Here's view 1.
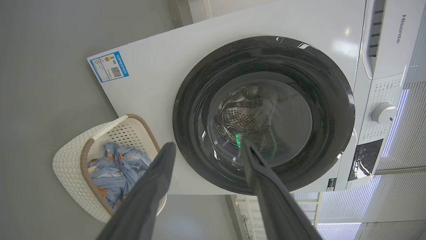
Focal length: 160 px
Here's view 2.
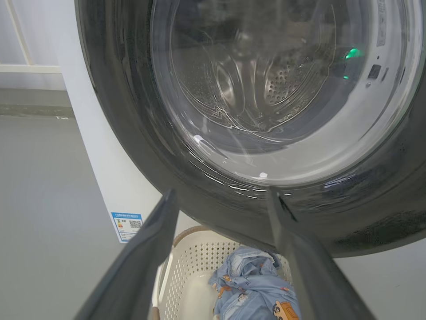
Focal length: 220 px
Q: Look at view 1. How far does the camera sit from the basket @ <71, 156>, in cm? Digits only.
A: 32.8
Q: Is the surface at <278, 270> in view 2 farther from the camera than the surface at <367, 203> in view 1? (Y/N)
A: N
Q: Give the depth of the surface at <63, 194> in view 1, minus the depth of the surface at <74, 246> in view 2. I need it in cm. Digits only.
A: -20.0
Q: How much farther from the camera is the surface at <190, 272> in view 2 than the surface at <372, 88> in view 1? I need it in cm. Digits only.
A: 12.4
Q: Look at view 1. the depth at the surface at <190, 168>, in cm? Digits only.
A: 58.7
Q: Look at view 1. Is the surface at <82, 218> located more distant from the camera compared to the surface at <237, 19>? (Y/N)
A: Y
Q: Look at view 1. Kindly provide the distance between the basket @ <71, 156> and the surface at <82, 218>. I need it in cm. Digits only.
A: 18.7
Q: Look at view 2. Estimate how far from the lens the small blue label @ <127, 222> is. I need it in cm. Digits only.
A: 50.6
